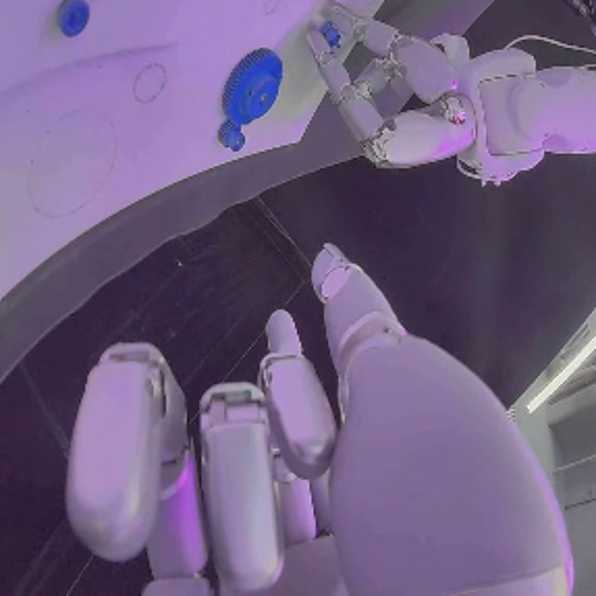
Question: 1m — is the point at (574, 455) closer than that to the camera? Yes or no?
Answer: no

Question: Give me the depth of the point at (468, 204). Report lengths in m. A rough figure will do. Reply in plain English.
Answer: The point at (468, 204) appears at a camera distance of 0.77m.

Question: Please report the distance between the lens and the point at (476, 333). Report lengths in m. A rough figure will do. Reply in plain English.
Answer: The estimated depth of the point at (476, 333) from the camera is 0.91m.

Question: I need to know: is the point at (341, 173) nearer the camera than the point at (289, 152) is? Yes or no?
Answer: no

